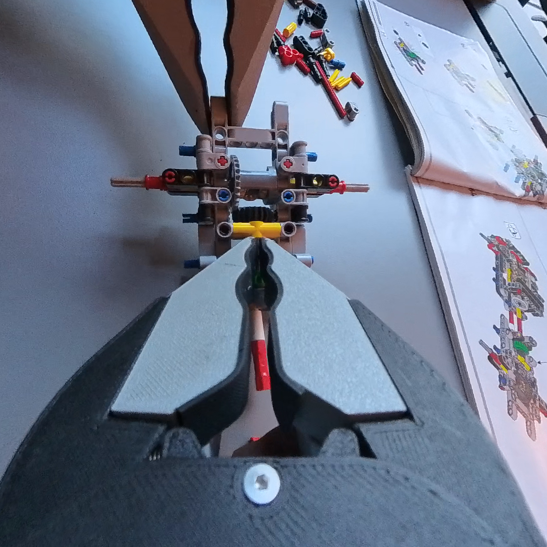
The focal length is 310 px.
From the viewpoint of this photo, point x=74, y=154 is 0.172 m away.
In the real scene, point x=159, y=80 and point x=74, y=154 are separated by 0.087 m, point to point.
The estimated distance from point x=266, y=154 to point x=243, y=285 is 0.145 m.
